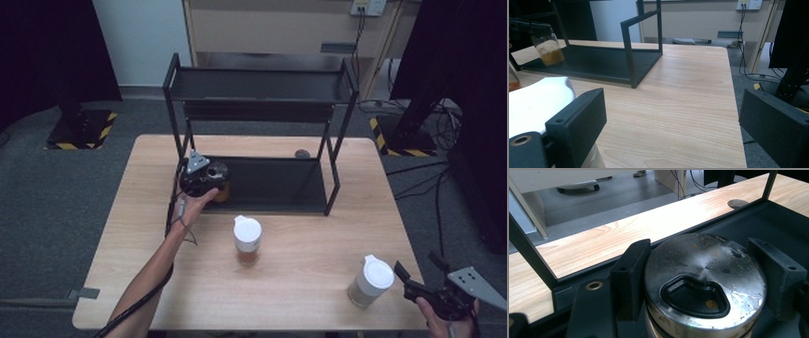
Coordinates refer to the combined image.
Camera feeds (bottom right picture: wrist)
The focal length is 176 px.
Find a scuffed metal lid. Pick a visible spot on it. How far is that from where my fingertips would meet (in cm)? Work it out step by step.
Where the fingertips would meet: at (696, 251), depth ~ 11.2 cm
Scuffed metal lid: at (705, 277), depth ~ 7.1 cm
Ahead = object depth - fingertip depth = 7.1 - 11.2 = -4.1 cm
Right of the fingertips ~ 0.0 cm
Down from the fingertips ~ 0.8 cm
Distance = sqrt(ahead**2 + right**2 + down**2) = sqrt((-4.1)**2 + 0.0**2 + 0.8**2) = 4.2 cm
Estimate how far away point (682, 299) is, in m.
0.065
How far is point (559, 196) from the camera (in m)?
1.751
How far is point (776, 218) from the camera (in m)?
0.345
